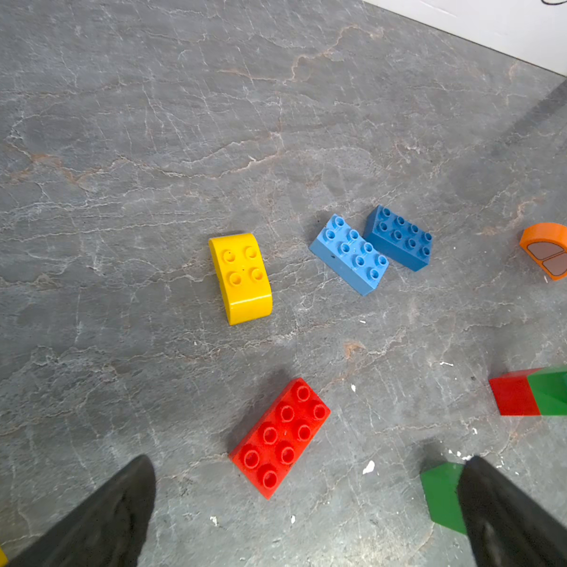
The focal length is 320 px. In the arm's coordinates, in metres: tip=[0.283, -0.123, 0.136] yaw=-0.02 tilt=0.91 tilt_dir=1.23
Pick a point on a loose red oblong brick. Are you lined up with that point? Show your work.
Loose red oblong brick: pixel (280, 436)
Going straight down, the gripper lands at: (238, 442)
Offset right in the image ≈ 0.026 m
Offset up in the image ≈ 0.003 m
Image right, in the arm's axes = (cos(yaw), sin(yaw)) = (cos(-0.02), sin(-0.02)) = (1.000, -0.020)
Image up, in the arm's axes = (-sin(yaw), cos(yaw)) = (0.020, 1.000)
Move = offset right × image right + offset up × image up = 0.026 × (1.000, -0.020) + 0.003 × (0.020, 1.000) = (0.026, 0.002) m
Goal = tip + move = (0.283, -0.123) + (0.026, 0.002) = (0.309, -0.121) m
Distance to move = √(0.026² + 0.002²) = 0.026 m
Lined up (within 0.02 m)? 0.026 ≥ 0.02, so no
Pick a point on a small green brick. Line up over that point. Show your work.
Small green brick: pixel (441, 496)
Going straight down, the gripper lands at: (238, 442)
Offset right in the image ≈ 0.149 m
Offset up in the image ≈ -0.036 m
Image right, in the arm's axes = (cos(yaw), sin(yaw)) = (cos(-0.02), sin(-0.02)) = (1.000, -0.020)
Image up, in the arm's axes = (-sin(yaw), cos(yaw)) = (0.020, 1.000)
Move = offset right × image right + offset up × image up = 0.149 × (1.000, -0.020) + (-0.036) × (0.020, 1.000) = (0.148, -0.039) m
Goal = tip + move = (0.283, -0.123) + (0.148, -0.039) = (0.431, -0.162) m
Distance to move = √(0.148² + (-0.039)²) = 0.153 m
Lined up before moving (within 0.02 m)? 0.153 ≥ 0.02, so no
